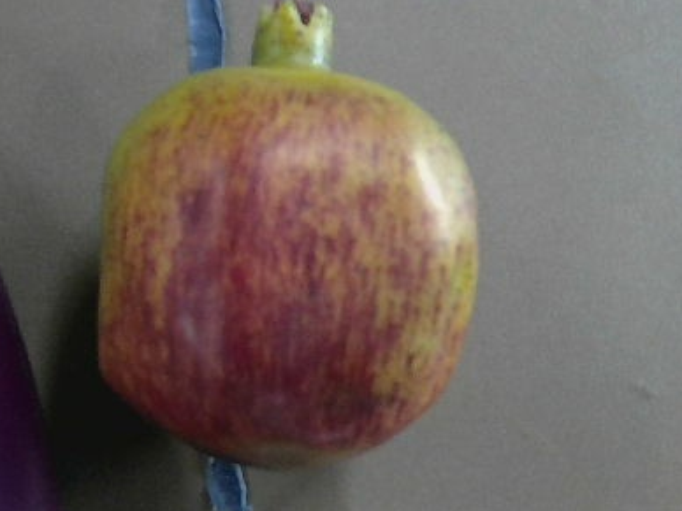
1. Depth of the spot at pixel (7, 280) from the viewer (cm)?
18.2 centimeters.
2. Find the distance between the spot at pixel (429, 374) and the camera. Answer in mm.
138 millimeters.
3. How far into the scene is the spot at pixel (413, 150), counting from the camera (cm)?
13.4 centimeters.
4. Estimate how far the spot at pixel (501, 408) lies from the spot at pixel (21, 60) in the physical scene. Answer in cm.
14.4 centimeters.
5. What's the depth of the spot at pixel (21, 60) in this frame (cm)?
18.7 centimeters.
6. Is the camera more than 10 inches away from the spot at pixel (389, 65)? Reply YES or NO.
NO.
